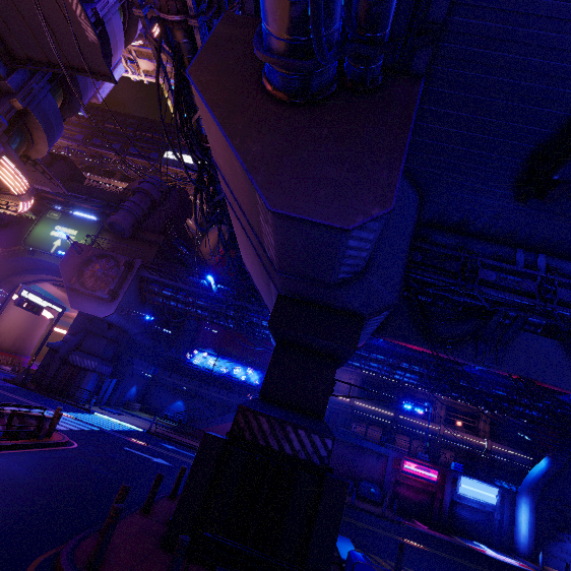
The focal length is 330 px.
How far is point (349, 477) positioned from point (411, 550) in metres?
13.1

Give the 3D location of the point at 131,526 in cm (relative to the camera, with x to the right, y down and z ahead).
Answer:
(-396, 622, 807)

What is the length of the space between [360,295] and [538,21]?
23.4 feet

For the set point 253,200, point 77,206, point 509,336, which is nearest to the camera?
point 253,200

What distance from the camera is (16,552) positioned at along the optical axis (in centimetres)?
596

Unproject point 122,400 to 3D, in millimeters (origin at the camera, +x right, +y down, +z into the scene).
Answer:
(-17423, 12408, 34235)

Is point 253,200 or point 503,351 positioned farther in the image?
point 503,351

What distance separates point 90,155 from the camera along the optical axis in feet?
210

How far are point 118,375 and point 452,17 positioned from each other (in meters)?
36.8

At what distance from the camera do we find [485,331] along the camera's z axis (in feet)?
44.7

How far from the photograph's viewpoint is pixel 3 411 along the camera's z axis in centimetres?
1161

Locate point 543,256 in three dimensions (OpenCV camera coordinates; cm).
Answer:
(1015, -110, 1284)

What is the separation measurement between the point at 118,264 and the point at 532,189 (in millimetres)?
29940

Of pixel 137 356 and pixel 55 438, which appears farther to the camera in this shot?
pixel 137 356

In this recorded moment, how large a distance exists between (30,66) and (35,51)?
1.78ft

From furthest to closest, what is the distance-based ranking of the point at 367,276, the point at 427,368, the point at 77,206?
the point at 77,206 → the point at 427,368 → the point at 367,276

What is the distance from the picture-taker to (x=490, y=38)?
301 inches

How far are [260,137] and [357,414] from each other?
34968 mm

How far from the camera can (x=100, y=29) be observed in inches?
639

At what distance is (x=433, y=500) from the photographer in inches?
1133

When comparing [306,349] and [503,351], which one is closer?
[306,349]

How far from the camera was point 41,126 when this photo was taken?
47.1 ft

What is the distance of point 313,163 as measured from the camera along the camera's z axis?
732cm
